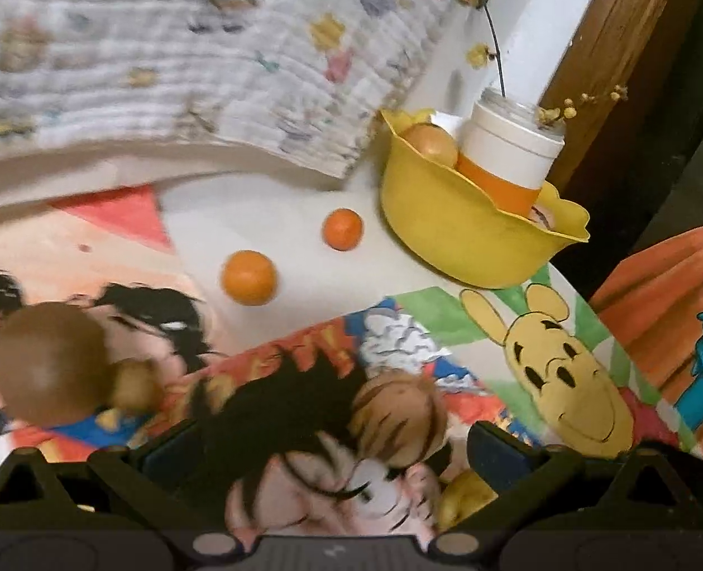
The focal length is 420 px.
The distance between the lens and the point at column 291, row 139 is 30.2 centimetres.
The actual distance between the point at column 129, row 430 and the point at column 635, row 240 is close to 70.5 centimetres.
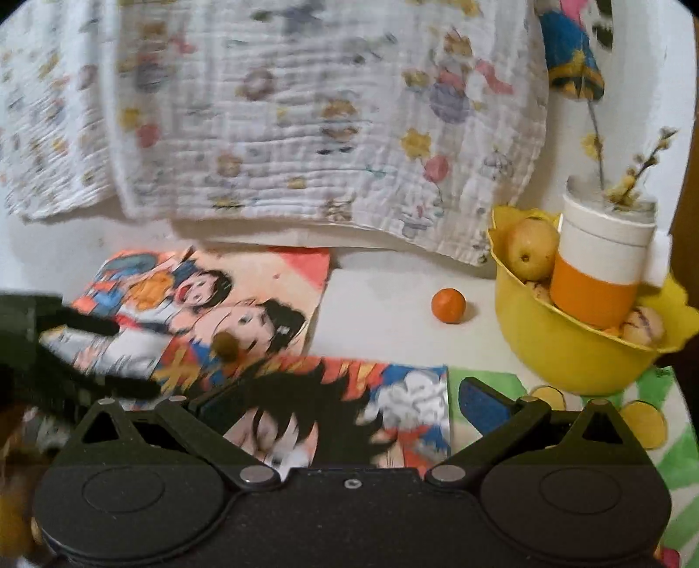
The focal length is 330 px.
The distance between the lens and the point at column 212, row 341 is 28.4 centimetres.
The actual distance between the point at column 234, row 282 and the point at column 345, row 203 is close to 16.8 centimetres.
